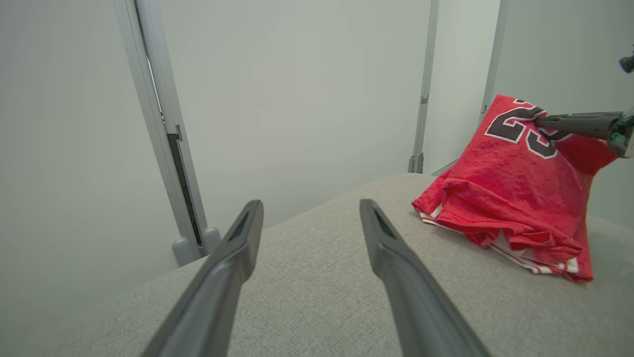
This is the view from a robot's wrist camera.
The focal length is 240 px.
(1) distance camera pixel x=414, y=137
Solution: The camera is 117.1 centimetres from pixel x=414, y=137.
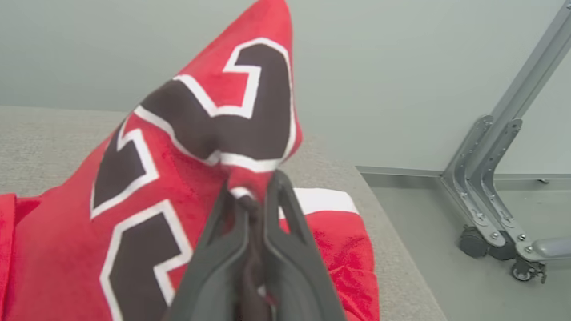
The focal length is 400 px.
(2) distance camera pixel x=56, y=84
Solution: The camera is 61.3 centimetres from pixel x=56, y=84.
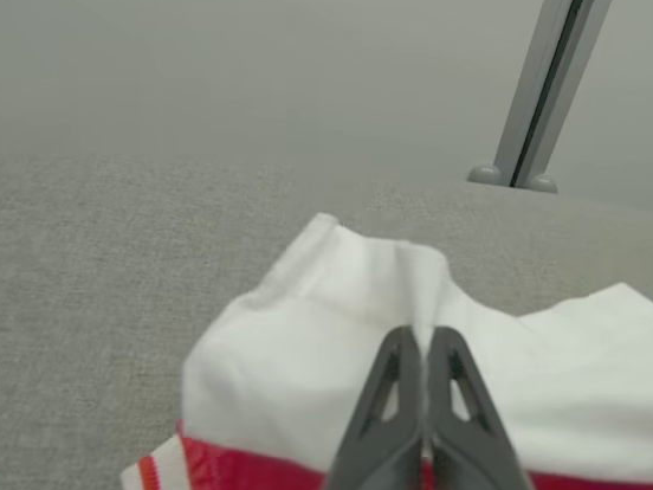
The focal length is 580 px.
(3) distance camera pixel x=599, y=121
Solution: The camera is 64.9 centimetres from pixel x=599, y=121.
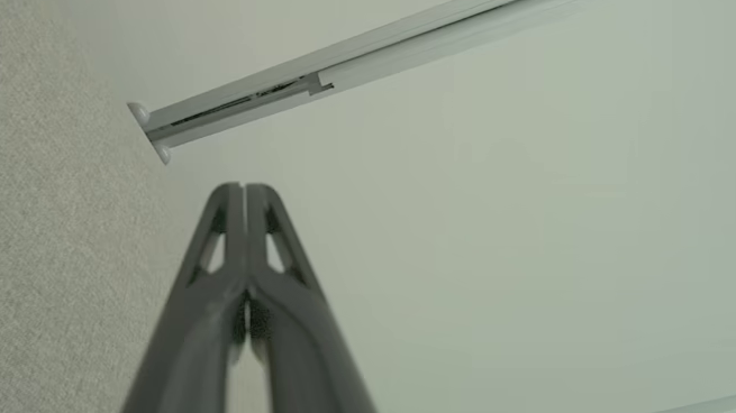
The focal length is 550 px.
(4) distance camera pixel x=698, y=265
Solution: The camera is 110.0 centimetres from pixel x=698, y=265.
